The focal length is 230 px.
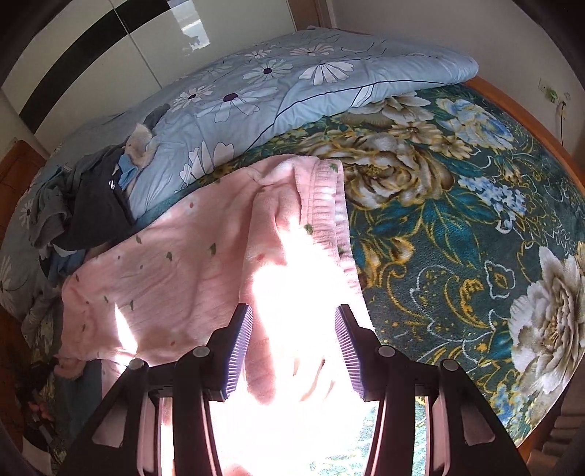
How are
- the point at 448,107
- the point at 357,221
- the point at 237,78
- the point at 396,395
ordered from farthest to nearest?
the point at 237,78, the point at 448,107, the point at 357,221, the point at 396,395

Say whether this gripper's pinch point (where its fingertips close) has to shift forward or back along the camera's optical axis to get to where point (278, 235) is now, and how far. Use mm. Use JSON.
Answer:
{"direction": "forward", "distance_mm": 107}

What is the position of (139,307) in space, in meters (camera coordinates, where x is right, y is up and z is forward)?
(-0.238, -0.087, 0.283)

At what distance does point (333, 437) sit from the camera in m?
0.16

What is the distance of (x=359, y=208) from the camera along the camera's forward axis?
265 millimetres

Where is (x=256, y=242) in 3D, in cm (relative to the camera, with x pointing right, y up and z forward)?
(-3.6, 0.9, 23.2)

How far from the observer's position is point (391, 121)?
328 mm

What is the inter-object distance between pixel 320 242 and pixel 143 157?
43.8 centimetres

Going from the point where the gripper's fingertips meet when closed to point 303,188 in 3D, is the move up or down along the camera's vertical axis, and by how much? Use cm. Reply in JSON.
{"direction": "up", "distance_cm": 11.2}

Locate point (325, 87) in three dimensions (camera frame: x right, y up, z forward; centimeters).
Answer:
(6.4, 30.5, 33.3)

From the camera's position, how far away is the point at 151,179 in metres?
0.37

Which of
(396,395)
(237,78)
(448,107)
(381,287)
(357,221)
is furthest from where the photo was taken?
(237,78)

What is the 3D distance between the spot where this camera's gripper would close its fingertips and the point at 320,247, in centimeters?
11.4

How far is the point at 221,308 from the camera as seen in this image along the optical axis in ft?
0.81

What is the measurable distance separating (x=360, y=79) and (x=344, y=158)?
20.6 centimetres

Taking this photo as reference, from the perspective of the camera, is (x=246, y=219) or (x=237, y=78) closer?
(x=246, y=219)

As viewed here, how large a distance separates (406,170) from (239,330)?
298mm

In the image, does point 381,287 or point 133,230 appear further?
point 133,230

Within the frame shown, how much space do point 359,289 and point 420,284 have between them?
0.07 meters

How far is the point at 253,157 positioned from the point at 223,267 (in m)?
0.20

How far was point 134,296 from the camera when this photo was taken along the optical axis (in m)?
0.29

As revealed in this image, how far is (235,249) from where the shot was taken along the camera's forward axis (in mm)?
271

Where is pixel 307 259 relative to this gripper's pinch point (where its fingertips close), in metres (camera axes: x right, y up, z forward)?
(0.015, 0.028, 0.099)

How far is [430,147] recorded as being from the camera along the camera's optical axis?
283 millimetres

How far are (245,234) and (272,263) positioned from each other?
78mm

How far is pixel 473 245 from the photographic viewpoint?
0.676 feet

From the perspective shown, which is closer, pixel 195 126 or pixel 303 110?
pixel 303 110
